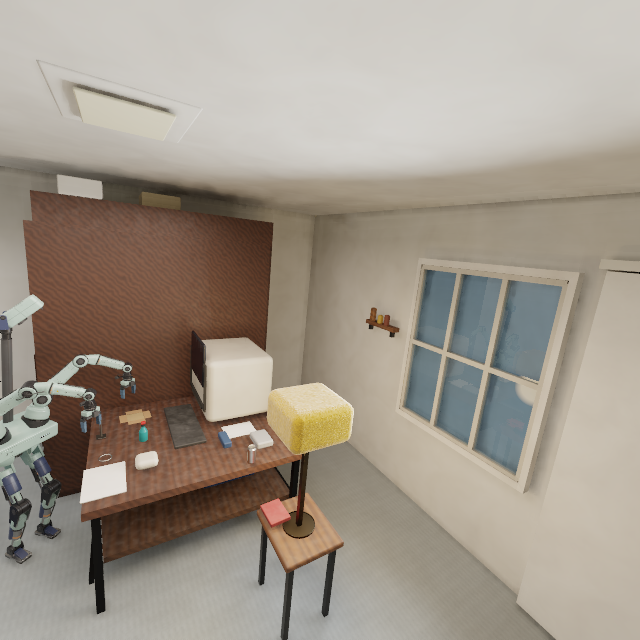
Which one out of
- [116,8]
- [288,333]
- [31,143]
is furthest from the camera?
[288,333]

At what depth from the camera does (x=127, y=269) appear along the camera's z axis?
2.614 m

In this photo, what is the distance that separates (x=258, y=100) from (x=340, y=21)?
0.468 m

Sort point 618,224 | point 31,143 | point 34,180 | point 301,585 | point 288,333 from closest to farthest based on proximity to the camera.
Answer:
point 618,224, point 31,143, point 301,585, point 34,180, point 288,333

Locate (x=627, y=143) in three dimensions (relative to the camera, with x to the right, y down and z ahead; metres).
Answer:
(1.025, -0.589, 1.095)

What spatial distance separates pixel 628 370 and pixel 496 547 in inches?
63.04

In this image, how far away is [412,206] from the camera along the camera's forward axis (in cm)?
285.8

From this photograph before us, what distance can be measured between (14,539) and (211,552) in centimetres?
127.1

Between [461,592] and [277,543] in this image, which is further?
[461,592]

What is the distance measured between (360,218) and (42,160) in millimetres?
2740

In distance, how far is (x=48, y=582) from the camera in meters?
2.078

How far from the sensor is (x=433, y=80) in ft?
2.703

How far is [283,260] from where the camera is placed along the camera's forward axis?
432.0cm

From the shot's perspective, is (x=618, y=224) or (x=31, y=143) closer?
(x=618, y=224)

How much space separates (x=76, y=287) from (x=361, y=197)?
7.535 ft

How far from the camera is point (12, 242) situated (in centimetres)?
292.7

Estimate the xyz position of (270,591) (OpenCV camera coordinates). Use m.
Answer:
(-0.324, 1.778, 2.151)

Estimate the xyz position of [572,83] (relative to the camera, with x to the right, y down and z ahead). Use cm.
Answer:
(59.9, -56.1, 78.0)

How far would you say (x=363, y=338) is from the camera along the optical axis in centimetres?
362.4

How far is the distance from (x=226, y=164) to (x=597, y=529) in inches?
116.25

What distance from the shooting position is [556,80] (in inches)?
30.45

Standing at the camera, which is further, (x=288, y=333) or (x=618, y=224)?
(x=288, y=333)

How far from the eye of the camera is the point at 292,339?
4.667 metres
